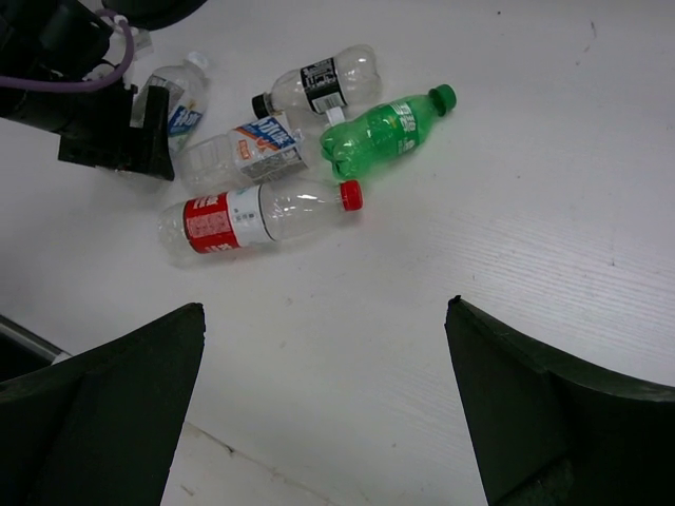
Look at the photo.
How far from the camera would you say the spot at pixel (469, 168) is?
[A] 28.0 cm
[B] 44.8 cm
[B] 44.8 cm
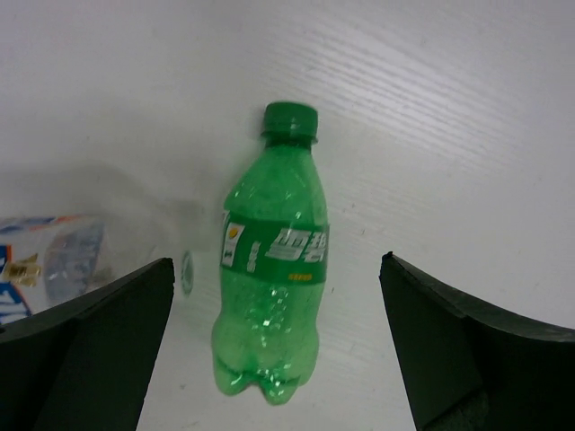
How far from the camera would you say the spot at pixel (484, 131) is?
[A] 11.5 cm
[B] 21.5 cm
[B] 21.5 cm
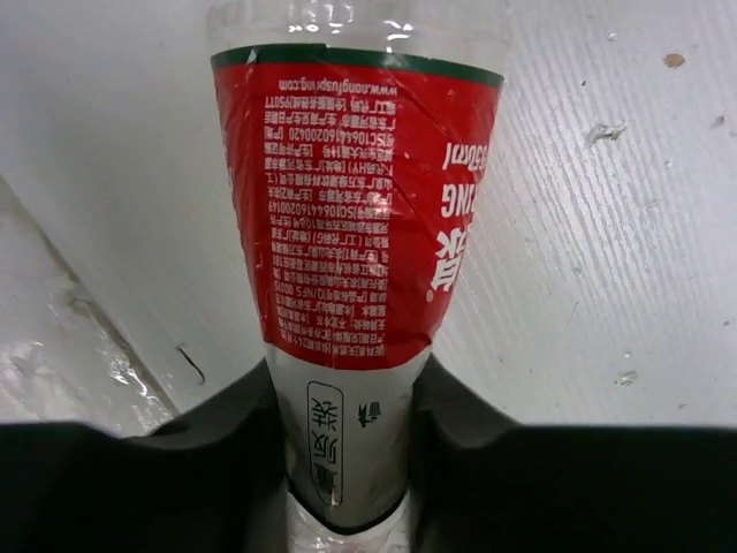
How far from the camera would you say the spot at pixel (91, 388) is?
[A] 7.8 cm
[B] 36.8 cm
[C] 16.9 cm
[C] 16.9 cm
